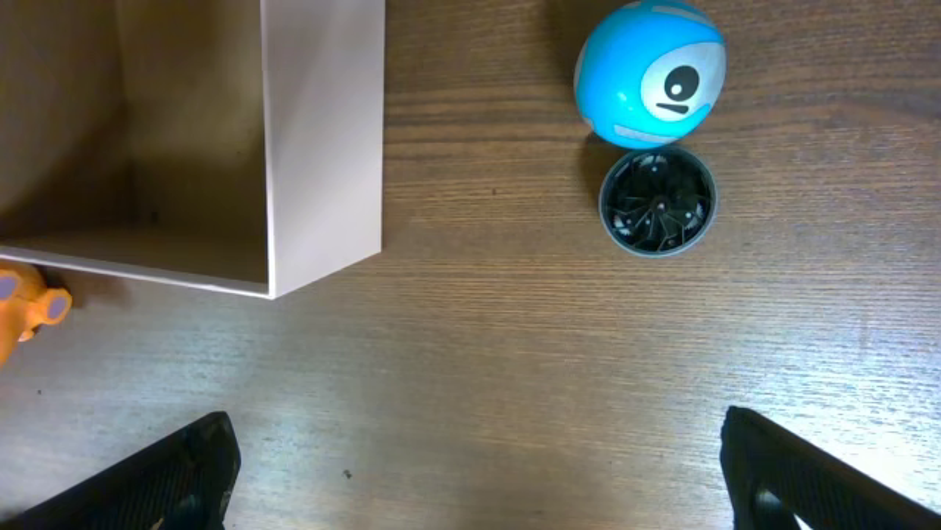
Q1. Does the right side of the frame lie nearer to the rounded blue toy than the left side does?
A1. Yes.

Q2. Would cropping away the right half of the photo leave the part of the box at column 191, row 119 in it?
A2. Yes.

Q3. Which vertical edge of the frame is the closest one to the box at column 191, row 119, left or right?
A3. Left.

